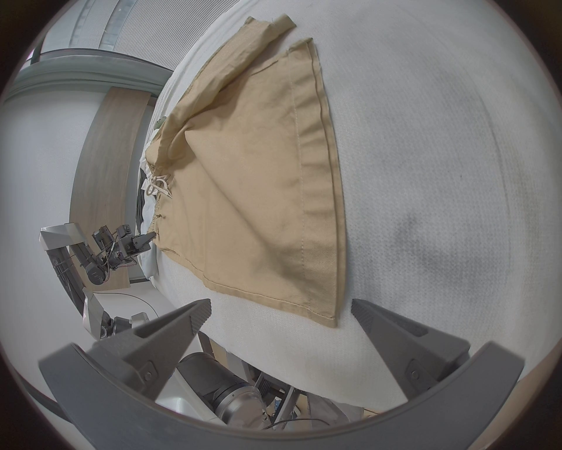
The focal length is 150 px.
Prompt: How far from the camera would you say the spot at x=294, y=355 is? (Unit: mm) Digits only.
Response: 108

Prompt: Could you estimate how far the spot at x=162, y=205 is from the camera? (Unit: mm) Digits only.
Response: 310

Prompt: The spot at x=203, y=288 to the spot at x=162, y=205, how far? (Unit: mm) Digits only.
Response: 252

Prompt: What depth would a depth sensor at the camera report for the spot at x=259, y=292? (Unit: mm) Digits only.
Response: 129

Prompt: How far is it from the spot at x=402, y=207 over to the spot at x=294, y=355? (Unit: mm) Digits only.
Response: 140

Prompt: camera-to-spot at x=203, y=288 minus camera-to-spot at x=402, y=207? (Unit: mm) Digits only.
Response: 130

